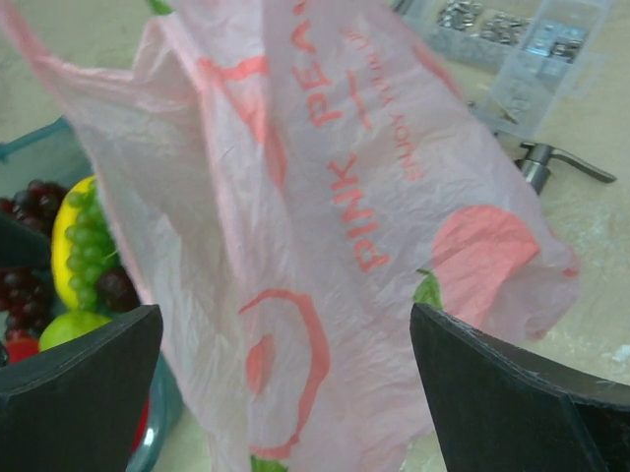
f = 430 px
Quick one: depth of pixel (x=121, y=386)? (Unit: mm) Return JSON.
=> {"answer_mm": 106}
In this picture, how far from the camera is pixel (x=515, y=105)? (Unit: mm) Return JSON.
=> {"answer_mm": 388}
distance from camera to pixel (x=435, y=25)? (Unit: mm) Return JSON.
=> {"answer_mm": 430}
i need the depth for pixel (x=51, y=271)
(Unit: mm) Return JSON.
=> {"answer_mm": 462}
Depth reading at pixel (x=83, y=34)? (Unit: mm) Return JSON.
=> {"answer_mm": 569}
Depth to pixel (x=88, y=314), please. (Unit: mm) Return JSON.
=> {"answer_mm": 409}
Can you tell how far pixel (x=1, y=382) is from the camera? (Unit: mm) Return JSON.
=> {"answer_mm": 71}
